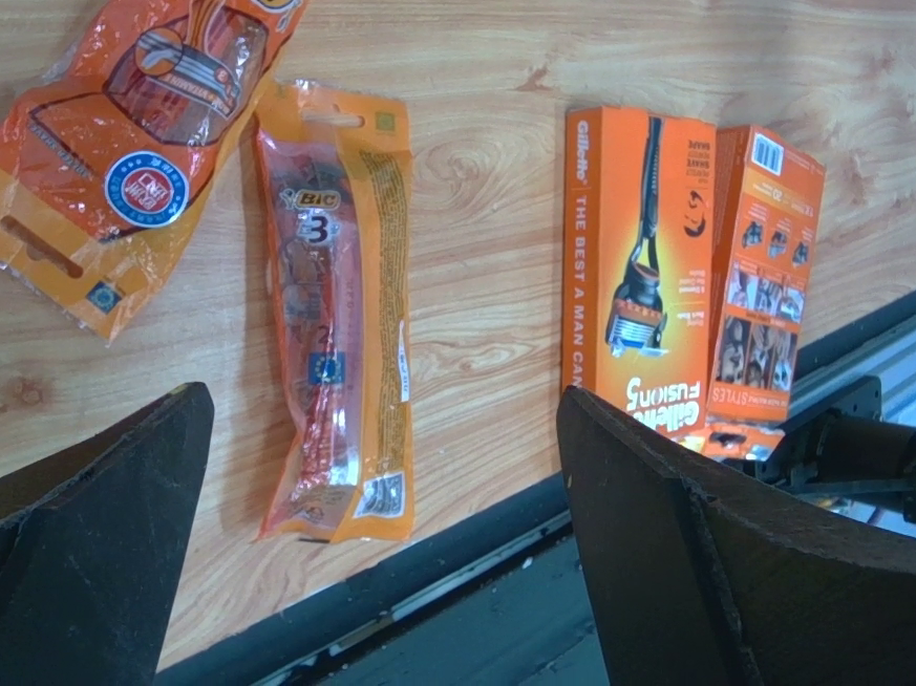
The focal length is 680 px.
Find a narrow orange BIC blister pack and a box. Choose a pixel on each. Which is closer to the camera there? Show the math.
Narrow orange BIC blister pack: pixel (333, 136), depth: about 27.1 cm
Box: pixel (636, 152), depth: about 34.6 cm
Comparison: 27.1 < 34.6
Closer: narrow orange BIC blister pack
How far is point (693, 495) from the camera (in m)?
0.086
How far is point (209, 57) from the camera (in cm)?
21.3
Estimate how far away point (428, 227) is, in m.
0.305
